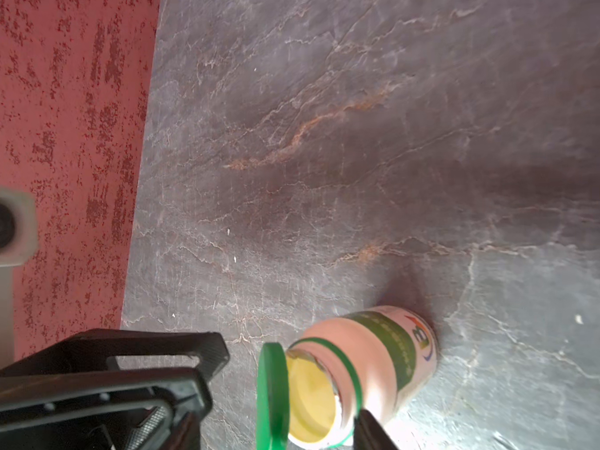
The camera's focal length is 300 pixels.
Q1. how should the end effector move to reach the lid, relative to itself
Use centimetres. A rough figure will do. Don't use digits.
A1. zero centimetres right; one centimetre down; one centimetre forward

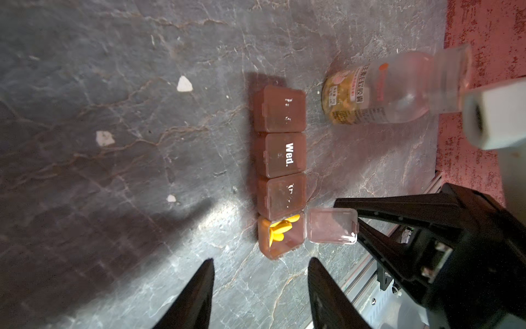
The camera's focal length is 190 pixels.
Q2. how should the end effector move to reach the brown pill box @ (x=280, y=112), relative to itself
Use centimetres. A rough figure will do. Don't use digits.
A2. one centimetre right; six centimetres up; six centimetres forward

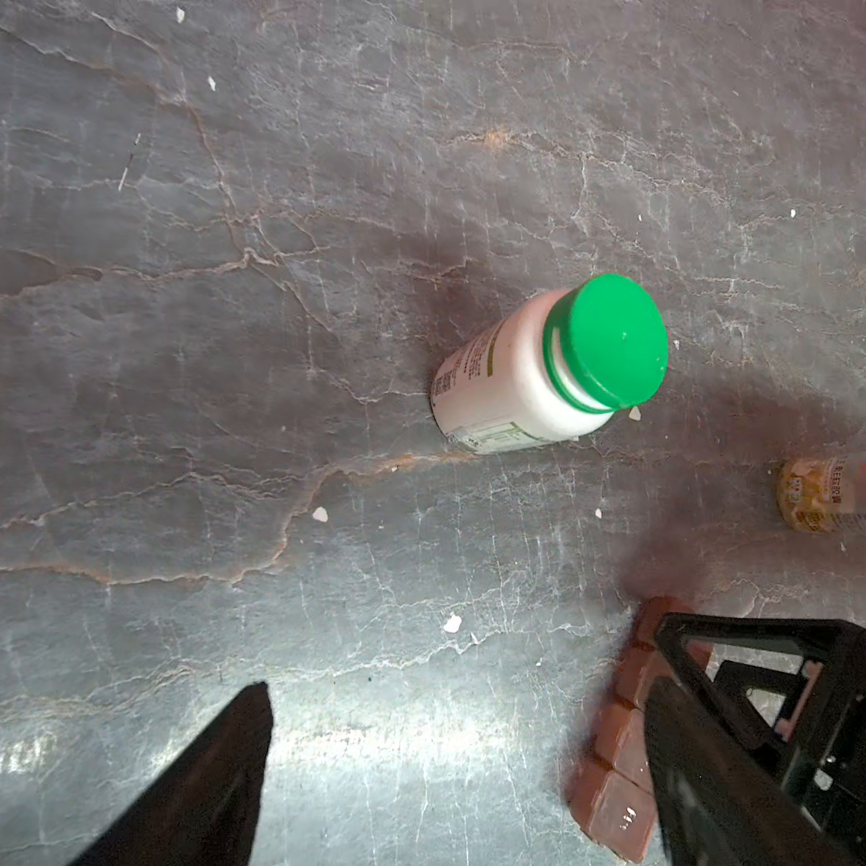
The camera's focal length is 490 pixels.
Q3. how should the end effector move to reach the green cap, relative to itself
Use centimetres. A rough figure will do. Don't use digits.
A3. five centimetres right; five centimetres up; nine centimetres forward

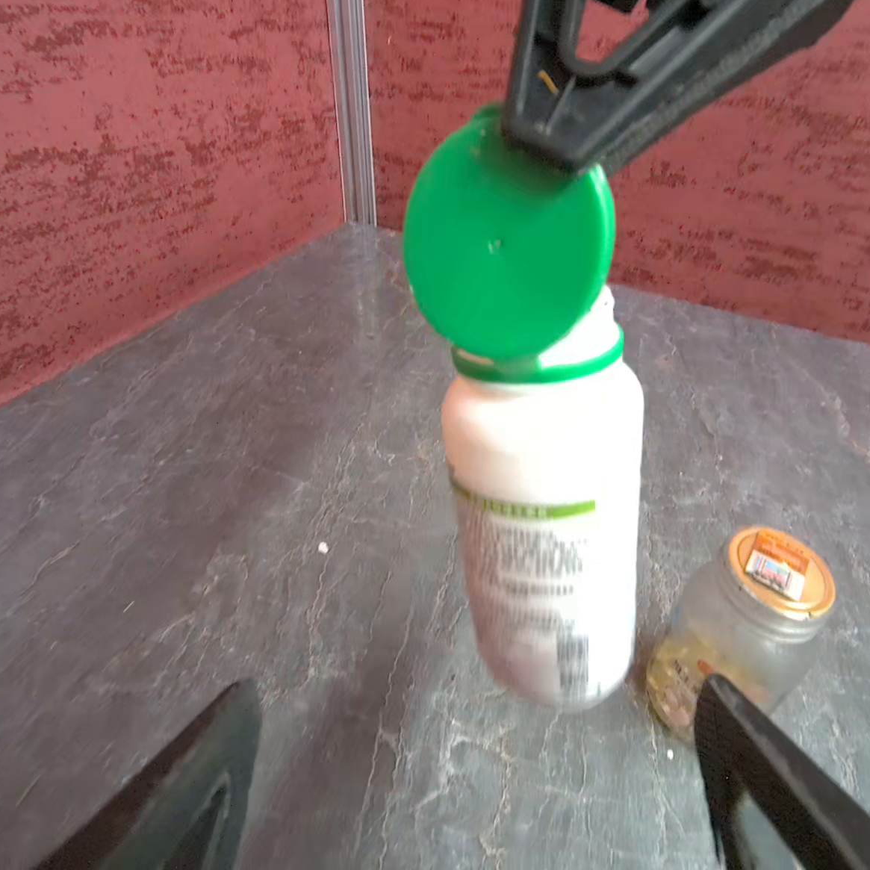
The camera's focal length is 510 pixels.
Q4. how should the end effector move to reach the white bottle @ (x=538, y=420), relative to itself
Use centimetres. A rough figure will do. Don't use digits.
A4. one centimetre right; four centimetres up; three centimetres forward

